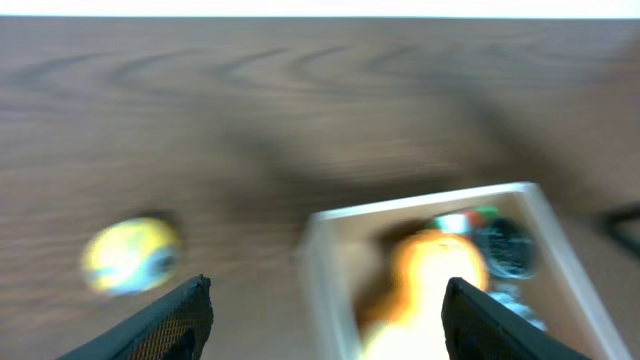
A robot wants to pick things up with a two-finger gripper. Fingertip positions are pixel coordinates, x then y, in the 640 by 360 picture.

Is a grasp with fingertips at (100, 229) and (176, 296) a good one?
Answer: Yes

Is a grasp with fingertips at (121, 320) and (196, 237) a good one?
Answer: No

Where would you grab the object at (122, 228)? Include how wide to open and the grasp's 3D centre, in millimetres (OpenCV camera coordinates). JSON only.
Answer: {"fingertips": [[98, 302], [177, 222]], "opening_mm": 78, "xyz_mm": [-144, 63, 256]}

